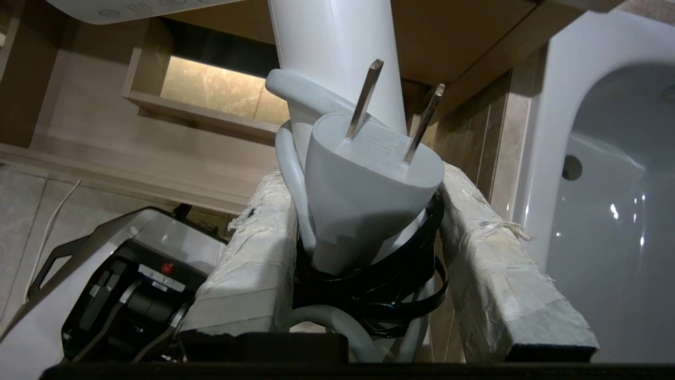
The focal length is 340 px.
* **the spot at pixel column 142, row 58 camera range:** 78.9 cm
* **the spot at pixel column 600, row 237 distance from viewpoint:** 99.4 cm
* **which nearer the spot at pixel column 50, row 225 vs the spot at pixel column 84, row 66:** the spot at pixel column 84, row 66
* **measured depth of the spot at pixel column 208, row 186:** 88.6 cm
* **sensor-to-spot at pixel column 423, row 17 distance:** 54.1 cm
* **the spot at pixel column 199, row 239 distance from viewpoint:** 88.8 cm
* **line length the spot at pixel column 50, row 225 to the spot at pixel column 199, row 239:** 58.5 cm
